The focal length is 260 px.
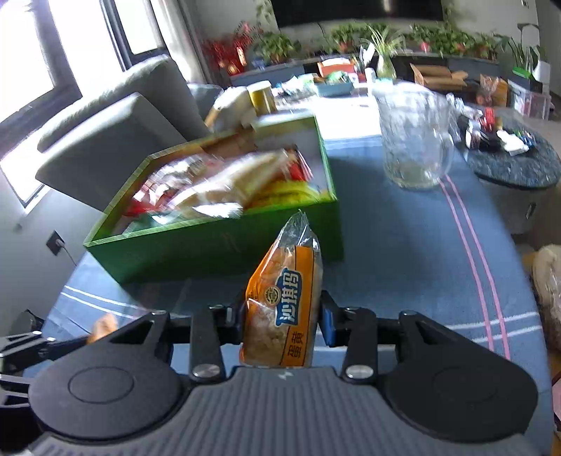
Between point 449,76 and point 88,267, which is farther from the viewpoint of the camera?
point 449,76

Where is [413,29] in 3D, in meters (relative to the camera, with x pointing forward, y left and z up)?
(1.580, -1.173, 1.816)

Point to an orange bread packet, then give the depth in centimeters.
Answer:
[284, 305], 10.6 centimeters

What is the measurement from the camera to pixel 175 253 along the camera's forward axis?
0.23 metres

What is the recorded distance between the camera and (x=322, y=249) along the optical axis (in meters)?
0.22

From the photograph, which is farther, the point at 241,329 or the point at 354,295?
the point at 354,295

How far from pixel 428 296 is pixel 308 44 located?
247.1cm

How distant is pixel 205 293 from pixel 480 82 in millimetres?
2665

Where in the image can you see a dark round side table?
(515, 165)

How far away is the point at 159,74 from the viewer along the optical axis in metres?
0.48

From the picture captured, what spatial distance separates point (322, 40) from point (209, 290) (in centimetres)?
246.3

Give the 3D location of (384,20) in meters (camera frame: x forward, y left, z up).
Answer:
(1.619, -0.906, 1.892)

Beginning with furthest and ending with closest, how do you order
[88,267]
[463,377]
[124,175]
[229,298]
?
[124,175] → [88,267] → [229,298] → [463,377]

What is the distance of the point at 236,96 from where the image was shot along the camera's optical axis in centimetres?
87.6

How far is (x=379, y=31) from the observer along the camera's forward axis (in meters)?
1.62

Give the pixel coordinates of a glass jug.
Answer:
(414,140)

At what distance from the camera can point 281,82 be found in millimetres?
2029

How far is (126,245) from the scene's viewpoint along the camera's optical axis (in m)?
0.22

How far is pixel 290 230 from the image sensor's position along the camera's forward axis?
0.12 metres

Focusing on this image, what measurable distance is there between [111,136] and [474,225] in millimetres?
672
